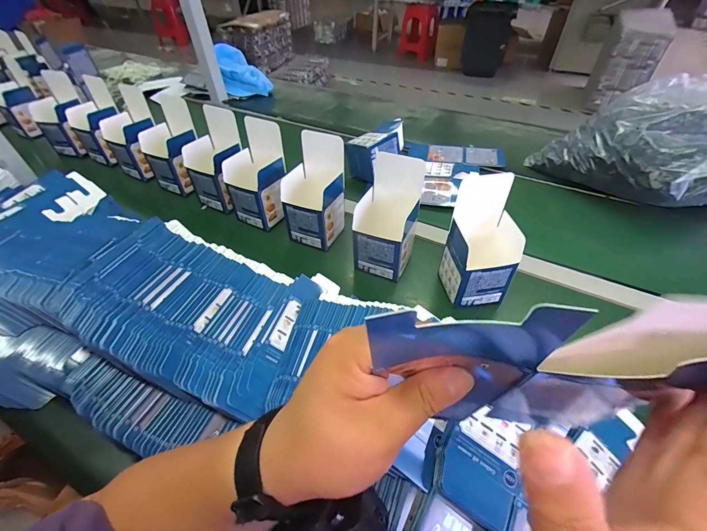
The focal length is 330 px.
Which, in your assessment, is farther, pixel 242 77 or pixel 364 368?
pixel 242 77

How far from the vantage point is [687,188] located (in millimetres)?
579

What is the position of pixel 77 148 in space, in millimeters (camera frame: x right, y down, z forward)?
(-689, -292, 826)

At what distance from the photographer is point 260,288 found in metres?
0.43

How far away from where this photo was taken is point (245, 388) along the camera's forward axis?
352mm

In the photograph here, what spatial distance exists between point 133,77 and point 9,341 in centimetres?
134.3

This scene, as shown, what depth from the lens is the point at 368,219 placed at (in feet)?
1.89

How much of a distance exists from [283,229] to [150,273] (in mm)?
272

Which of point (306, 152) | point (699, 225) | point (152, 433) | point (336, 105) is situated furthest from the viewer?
point (336, 105)

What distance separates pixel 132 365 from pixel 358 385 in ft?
0.95

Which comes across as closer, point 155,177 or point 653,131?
point 653,131

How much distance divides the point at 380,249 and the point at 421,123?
59.7 centimetres

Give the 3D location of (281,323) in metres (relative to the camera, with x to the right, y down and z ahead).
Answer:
(-0.088, 0.070, 0.403)

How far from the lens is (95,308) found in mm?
376

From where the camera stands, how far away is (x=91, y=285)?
0.40 metres

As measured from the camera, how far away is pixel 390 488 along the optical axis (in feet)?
1.06

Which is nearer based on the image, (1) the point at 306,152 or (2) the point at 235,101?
(1) the point at 306,152

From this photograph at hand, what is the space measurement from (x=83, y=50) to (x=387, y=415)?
1425mm

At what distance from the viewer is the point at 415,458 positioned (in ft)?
1.08

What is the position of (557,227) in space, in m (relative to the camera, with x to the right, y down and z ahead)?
(0.451, -0.083, 0.731)

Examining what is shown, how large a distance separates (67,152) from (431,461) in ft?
3.57

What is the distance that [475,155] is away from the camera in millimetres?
810

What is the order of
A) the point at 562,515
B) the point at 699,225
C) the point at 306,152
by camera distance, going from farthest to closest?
the point at 699,225 → the point at 306,152 → the point at 562,515
